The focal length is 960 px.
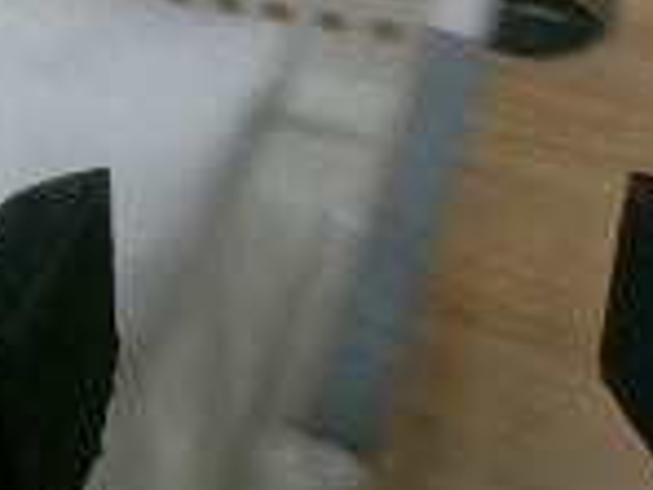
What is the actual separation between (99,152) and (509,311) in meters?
0.11

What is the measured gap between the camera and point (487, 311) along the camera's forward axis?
23.2 centimetres

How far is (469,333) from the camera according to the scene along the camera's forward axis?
229 mm

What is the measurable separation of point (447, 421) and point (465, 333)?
0.074 ft

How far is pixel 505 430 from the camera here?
216 mm

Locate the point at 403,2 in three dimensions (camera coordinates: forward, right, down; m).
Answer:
(0.242, 0.019, -0.062)

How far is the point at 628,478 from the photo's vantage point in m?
0.21

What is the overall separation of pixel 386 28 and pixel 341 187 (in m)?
0.04

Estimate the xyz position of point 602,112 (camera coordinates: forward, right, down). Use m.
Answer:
(0.263, 0.074, -0.036)

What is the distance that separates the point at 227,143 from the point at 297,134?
3.40 inches

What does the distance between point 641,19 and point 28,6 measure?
0.18 metres

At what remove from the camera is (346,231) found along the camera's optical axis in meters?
0.24

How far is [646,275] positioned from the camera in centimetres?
9.5

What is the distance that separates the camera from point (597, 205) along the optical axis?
248 millimetres

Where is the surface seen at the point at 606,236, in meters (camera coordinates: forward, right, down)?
(0.242, 0.069, -0.002)

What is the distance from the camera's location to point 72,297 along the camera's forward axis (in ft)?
0.27

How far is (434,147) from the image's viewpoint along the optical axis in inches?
6.10
